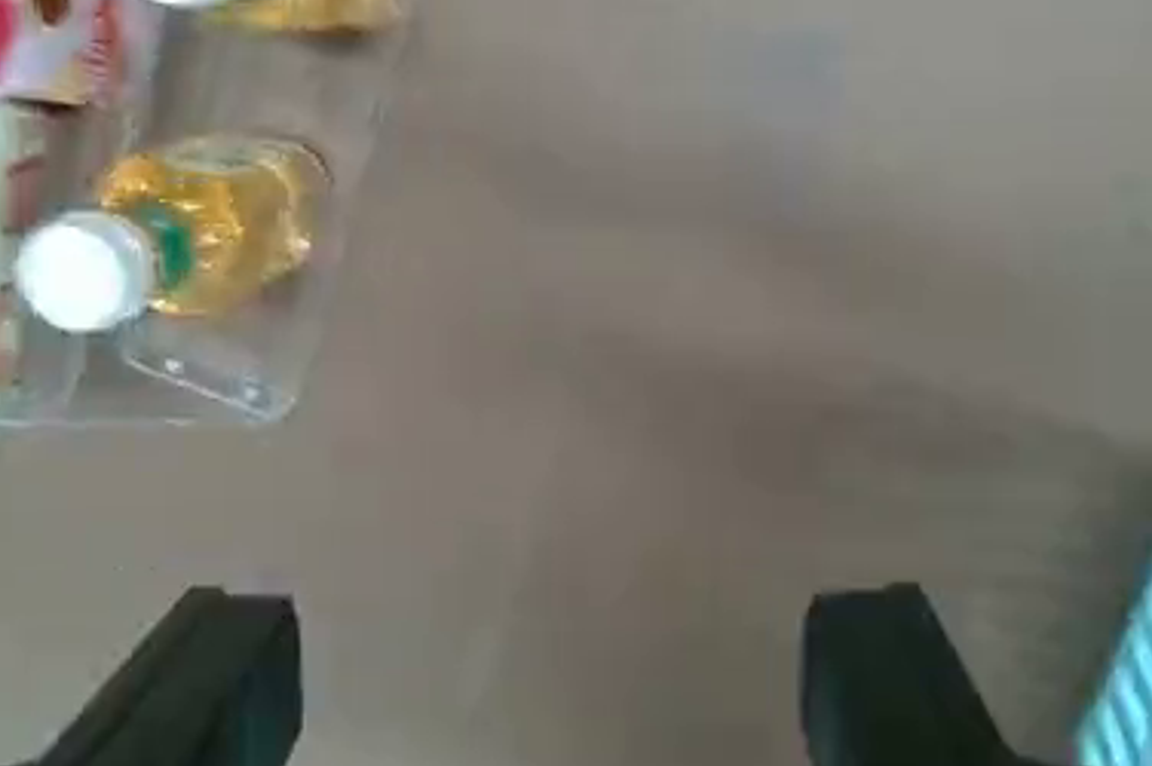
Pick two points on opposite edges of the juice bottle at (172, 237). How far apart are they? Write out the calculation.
Actual size ≈ 6.9 cm
Edge pixels: (161, 149), (183, 313)
Size in the image = √((183 − 161)² + (313 − 149)²) = 165 px
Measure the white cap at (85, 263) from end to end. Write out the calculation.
Actual size ≈ 4.1 cm
Edge pixels: (85, 212), (85, 332)
Size in the image = 332 − 212 = 120 px
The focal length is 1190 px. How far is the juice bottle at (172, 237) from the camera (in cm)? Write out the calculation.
Distance = focal length × actual size / size in the image = 1190 × 6.9 / 165 = 49.8 cm
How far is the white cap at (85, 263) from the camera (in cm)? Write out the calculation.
Distance = focal length × actual size / size in the image = 1190 × 4.1 / 120 = 40.7 cm
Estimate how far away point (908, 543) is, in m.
0.56
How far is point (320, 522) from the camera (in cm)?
59.0
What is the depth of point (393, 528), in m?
0.59
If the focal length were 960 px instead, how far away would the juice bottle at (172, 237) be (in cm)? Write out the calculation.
Distance = focal length × actual size / size in the image = 960 × 6.9 / 165 = 40.1 cm
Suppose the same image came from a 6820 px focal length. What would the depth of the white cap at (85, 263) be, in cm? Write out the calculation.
Distance = focal length × actual size / size in the image = 6820 × 4.1 / 120 = 233.0 cm
